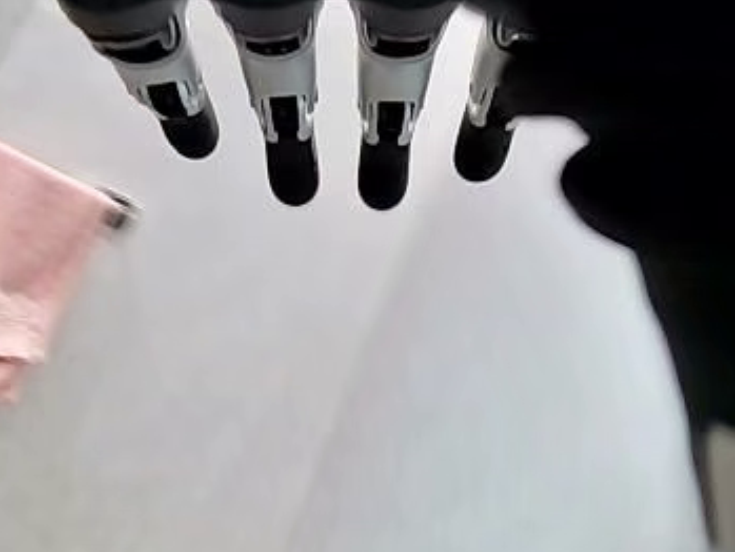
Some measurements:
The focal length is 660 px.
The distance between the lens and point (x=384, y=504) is 0.93m.
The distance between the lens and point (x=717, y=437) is 0.09m.
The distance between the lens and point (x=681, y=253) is 0.07m.
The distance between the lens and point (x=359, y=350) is 1.01m.
